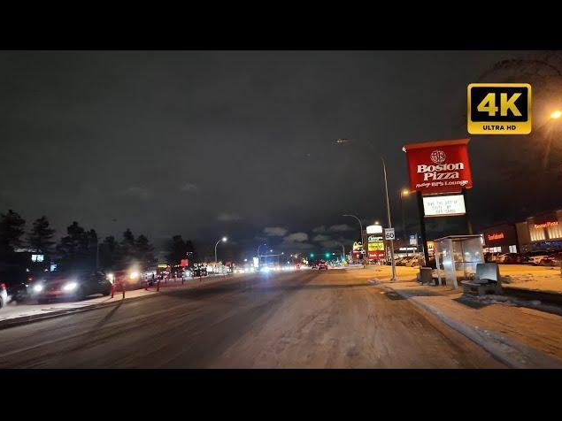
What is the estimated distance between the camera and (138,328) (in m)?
10.5

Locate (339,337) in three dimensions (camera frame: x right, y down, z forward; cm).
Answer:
(139, 302, 822)

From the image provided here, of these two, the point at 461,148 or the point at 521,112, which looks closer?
the point at 521,112

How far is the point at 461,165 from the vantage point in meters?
24.4

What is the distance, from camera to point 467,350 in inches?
267

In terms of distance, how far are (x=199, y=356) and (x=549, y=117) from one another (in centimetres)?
1246

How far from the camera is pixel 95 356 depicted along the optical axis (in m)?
7.20

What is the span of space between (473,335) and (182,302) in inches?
569

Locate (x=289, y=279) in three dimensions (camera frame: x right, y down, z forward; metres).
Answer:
(0.97, 7.66, 38.08)

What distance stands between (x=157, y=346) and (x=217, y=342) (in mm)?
1360

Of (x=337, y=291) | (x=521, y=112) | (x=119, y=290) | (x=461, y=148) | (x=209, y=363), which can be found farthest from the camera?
(x=119, y=290)

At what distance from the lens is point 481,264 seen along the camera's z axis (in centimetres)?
1471

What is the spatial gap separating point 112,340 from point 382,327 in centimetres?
708

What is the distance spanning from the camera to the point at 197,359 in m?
6.60

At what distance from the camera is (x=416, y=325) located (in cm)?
960

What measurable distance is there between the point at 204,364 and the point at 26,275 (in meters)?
29.2

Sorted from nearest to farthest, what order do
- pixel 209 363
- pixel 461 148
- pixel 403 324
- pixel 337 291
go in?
1. pixel 209 363
2. pixel 403 324
3. pixel 337 291
4. pixel 461 148

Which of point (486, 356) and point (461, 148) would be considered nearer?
point (486, 356)

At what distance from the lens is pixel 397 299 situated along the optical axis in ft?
51.9

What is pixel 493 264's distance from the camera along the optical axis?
14236 mm

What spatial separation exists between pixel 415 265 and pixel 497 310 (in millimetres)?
49195

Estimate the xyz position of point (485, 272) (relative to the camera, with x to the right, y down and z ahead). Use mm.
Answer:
(8573, 2619, 14488)

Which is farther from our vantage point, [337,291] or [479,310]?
[337,291]
